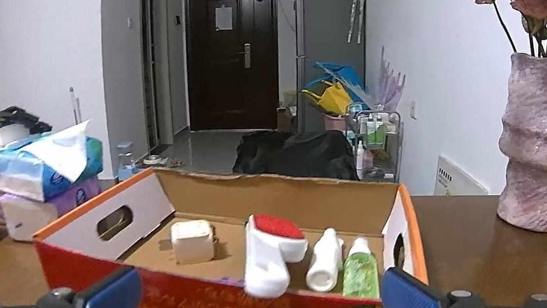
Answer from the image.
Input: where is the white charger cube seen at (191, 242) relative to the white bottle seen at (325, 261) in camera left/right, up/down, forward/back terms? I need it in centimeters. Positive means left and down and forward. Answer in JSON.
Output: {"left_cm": 13.1, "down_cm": -1.2, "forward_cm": 4.2}
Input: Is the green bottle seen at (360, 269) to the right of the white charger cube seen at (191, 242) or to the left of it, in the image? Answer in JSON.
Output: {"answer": "right"}
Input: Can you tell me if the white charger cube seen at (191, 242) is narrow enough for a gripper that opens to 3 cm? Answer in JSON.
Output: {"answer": false}
